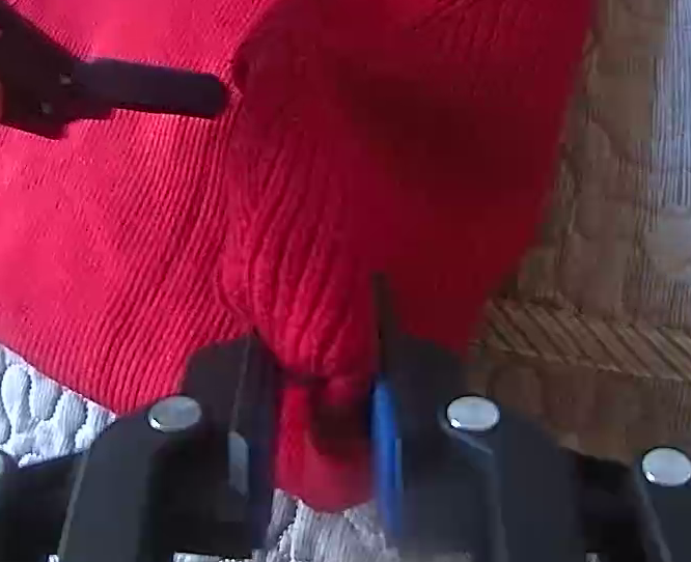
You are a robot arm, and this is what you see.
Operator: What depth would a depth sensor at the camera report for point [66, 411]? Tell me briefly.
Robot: Relative to the camera, point [66, 411] sits at a depth of 25.9 cm.
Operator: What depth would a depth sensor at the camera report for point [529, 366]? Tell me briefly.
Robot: Relative to the camera, point [529, 366] sits at a depth of 20.4 cm.
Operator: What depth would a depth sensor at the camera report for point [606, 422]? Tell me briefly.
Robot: Relative to the camera, point [606, 422] sits at a depth of 18.9 cm.
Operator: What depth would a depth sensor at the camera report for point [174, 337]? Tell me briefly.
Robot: Relative to the camera, point [174, 337] sits at a depth of 23.2 cm.
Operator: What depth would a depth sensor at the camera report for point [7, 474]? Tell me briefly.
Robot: Relative to the camera, point [7, 474] sits at a depth of 6.8 cm.
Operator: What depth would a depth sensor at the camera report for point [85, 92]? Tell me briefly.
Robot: Relative to the camera, point [85, 92] sits at a depth of 20.8 cm.
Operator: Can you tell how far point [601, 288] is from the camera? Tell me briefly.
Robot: Point [601, 288] sits 20.0 cm from the camera.
